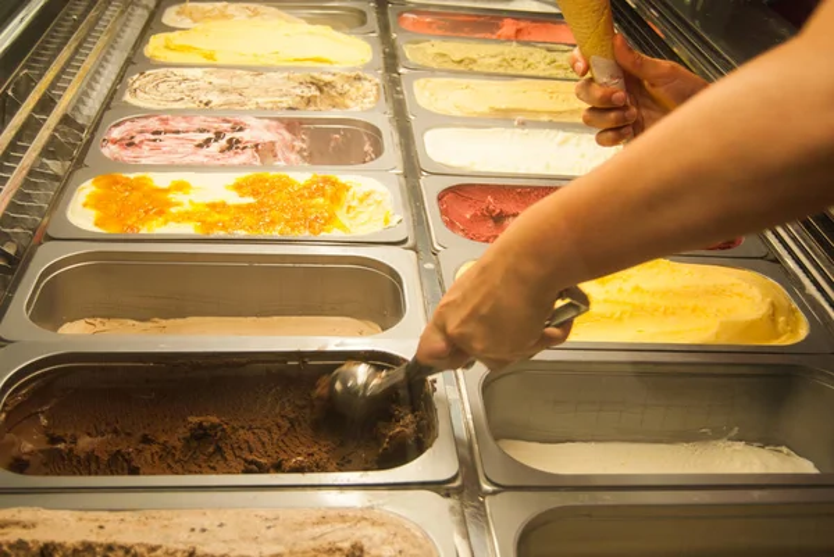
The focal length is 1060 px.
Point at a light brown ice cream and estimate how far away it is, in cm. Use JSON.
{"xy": [228, 327], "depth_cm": 98.9}
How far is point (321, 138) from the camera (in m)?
1.205
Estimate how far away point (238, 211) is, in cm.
102.7
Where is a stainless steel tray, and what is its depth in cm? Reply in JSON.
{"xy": [758, 265], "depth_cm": 103.6}
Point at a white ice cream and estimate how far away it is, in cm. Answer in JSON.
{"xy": [659, 459], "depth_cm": 91.7}
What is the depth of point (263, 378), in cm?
87.2
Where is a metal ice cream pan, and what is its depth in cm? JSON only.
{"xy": [378, 236], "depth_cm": 100.7}
